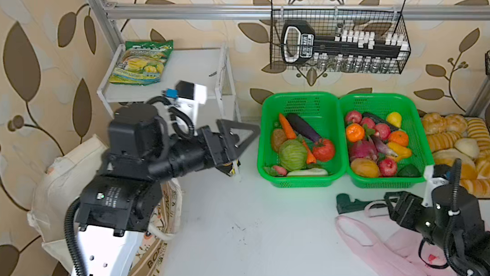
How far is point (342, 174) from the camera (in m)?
0.95
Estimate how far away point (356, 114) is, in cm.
116.7
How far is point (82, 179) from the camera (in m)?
0.79
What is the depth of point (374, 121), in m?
1.16
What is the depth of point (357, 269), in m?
0.89
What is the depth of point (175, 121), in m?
0.53
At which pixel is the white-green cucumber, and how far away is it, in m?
(313, 172), 1.037 m
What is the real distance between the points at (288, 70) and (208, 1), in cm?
33.2
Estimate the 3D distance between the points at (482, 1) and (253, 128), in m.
0.80
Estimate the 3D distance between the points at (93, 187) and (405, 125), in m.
0.99
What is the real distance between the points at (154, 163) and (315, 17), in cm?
65.8
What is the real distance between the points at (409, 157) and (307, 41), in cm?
50.5
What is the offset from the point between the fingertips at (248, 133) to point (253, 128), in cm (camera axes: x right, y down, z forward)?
1.4, -0.5, -4.2
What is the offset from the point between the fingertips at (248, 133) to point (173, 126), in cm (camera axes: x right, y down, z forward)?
-10.9, -0.7, -7.3
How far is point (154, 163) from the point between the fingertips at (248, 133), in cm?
17.6
